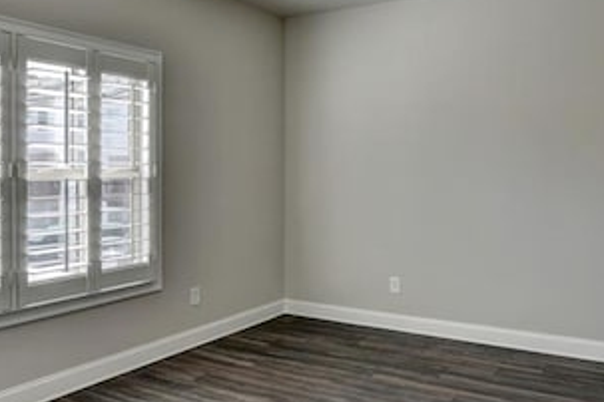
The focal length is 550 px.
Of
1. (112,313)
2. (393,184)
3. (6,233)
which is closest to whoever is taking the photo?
(6,233)

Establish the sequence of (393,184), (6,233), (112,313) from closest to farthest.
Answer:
(6,233) < (112,313) < (393,184)

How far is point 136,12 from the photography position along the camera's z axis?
3802 millimetres

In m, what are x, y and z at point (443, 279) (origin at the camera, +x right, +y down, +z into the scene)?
(1.15, 0.62, 4.32)

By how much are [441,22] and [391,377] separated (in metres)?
2.70

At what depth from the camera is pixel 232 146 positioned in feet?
15.2

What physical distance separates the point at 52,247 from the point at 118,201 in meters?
0.50

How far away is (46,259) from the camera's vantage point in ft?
11.0

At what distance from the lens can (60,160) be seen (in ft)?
11.1

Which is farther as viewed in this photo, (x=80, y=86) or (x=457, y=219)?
(x=457, y=219)

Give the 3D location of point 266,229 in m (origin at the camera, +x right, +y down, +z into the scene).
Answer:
(-0.29, 0.24, 5.01)

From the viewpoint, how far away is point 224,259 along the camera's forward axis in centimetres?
461

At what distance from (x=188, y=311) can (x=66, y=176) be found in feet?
4.65

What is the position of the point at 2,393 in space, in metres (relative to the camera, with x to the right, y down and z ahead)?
(-1.57, 1.02, 3.25)

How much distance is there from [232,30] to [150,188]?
59.7 inches

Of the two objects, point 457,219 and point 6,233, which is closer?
point 6,233

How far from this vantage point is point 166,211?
413cm

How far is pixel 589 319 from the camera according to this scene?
3697 millimetres

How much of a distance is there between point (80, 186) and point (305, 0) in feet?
7.59

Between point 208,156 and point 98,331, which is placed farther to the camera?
point 208,156

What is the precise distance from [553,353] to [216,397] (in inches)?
92.2

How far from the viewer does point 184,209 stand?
425cm

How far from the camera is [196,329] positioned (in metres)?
4.37
